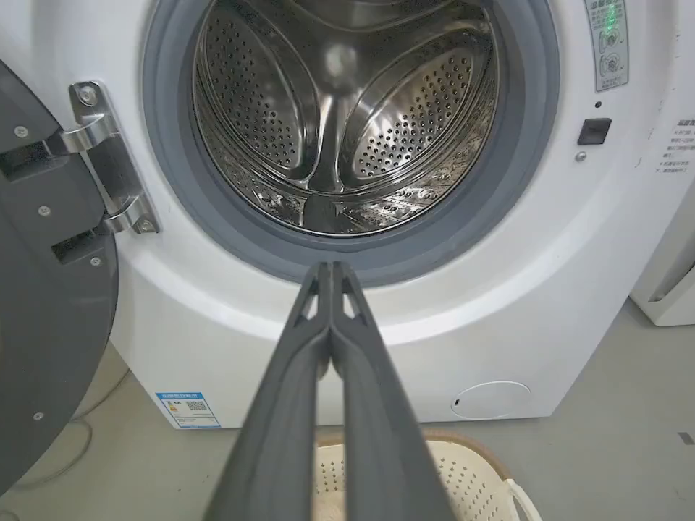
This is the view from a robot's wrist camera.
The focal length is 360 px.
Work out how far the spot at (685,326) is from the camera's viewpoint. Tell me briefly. Close to 72.8 cm.
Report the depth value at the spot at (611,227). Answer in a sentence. I'd estimate 33.4 cm.
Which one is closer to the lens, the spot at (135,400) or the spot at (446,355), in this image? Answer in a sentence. The closer one is the spot at (446,355).
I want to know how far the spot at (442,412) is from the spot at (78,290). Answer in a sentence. It's about 50.0 cm.
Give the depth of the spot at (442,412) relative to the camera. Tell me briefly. Close to 55.2 cm.
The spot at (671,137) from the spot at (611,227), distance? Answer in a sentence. I get 8.9 cm.
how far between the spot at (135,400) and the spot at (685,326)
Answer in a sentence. I'd say 111.1 cm.
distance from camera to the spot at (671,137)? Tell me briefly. Around 28.0 cm.
